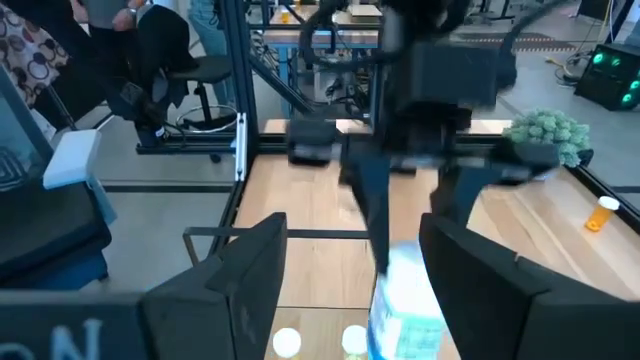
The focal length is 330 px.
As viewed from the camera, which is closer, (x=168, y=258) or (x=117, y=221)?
(x=168, y=258)

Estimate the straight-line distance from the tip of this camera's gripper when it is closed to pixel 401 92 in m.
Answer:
0.116

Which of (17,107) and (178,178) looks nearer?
(17,107)

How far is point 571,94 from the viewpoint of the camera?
329.6 centimetres

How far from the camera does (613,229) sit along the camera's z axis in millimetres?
571

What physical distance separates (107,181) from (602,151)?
3505 millimetres

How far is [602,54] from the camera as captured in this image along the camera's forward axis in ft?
9.980

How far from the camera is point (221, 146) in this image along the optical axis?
2.554ft

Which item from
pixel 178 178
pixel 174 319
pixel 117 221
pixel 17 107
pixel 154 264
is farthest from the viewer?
pixel 178 178

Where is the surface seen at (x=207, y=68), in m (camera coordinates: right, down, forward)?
(-0.794, -0.772, 2.279)

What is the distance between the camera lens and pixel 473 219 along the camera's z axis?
23.35 inches

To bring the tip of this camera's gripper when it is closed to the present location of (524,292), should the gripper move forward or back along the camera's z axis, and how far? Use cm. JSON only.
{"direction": "back", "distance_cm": 5.0}

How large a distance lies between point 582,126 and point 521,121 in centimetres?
10.8

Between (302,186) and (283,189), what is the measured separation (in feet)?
0.132

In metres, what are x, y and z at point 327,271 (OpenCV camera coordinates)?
(0.013, 0.147, 0.500)

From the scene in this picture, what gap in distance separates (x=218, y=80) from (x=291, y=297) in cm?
200.7

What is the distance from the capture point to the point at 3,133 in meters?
0.917

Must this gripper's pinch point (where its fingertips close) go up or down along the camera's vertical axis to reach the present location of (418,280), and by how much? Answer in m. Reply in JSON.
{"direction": "down", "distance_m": 0.044}

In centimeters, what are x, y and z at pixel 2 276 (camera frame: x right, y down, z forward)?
(-74.1, 23.4, 74.7)

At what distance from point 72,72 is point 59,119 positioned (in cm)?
41.4

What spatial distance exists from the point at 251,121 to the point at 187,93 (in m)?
1.792

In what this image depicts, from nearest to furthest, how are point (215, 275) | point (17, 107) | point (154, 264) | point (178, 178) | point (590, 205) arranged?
point (215, 275) < point (590, 205) < point (17, 107) < point (154, 264) < point (178, 178)

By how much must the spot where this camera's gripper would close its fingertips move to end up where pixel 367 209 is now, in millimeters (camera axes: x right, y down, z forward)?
(21, 2, 99)

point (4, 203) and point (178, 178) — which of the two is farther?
point (178, 178)

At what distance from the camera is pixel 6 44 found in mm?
2016

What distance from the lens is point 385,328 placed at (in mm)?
192

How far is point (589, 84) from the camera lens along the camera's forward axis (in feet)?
10.435
